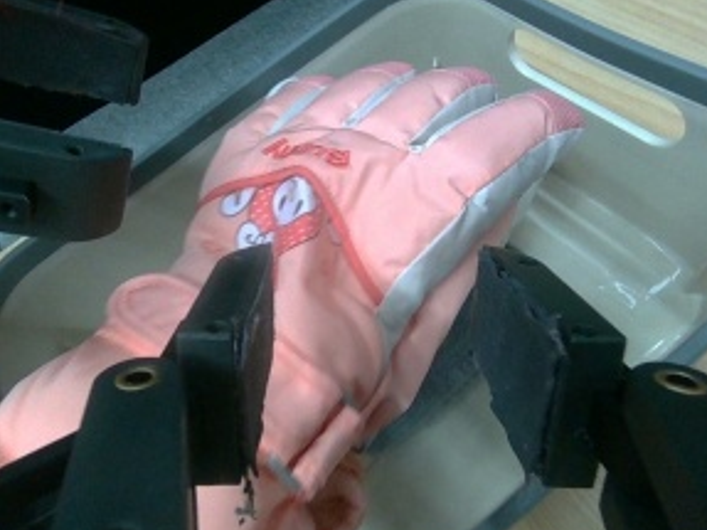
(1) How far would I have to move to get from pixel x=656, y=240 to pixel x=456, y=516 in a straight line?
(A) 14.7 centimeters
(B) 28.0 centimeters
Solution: (A) 14.7 centimeters
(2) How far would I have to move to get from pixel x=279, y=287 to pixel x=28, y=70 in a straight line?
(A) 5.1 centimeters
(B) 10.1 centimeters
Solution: (B) 10.1 centimeters
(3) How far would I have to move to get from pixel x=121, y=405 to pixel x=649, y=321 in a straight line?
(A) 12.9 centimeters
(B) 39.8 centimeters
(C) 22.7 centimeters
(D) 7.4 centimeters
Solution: (C) 22.7 centimeters
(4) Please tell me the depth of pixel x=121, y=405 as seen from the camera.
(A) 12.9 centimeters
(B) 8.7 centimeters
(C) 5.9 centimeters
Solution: (C) 5.9 centimeters
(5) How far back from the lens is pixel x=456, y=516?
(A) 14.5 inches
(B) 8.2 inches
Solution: (B) 8.2 inches
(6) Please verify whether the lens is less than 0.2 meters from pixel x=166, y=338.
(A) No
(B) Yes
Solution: (B) Yes
